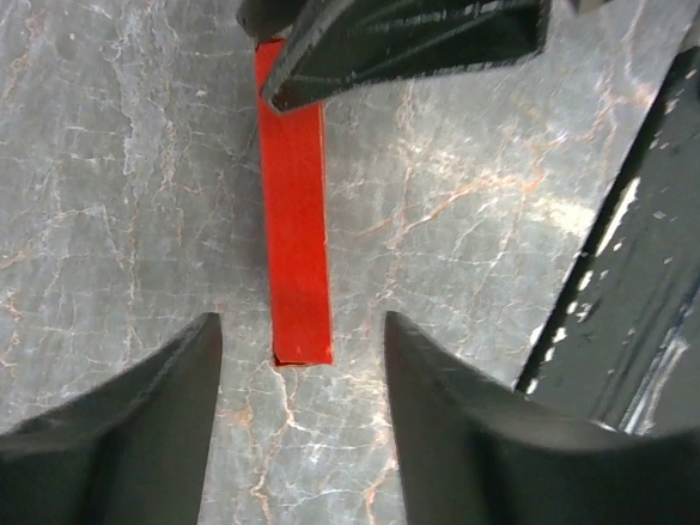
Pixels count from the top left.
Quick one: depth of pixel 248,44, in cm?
around 26.8 centimeters

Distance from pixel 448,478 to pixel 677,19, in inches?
around 11.6 inches

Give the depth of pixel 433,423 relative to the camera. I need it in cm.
around 11.2 centimeters

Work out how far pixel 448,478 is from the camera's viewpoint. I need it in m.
around 0.105 meters

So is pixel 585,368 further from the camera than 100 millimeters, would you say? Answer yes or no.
yes

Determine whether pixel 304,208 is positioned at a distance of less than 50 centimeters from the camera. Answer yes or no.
yes

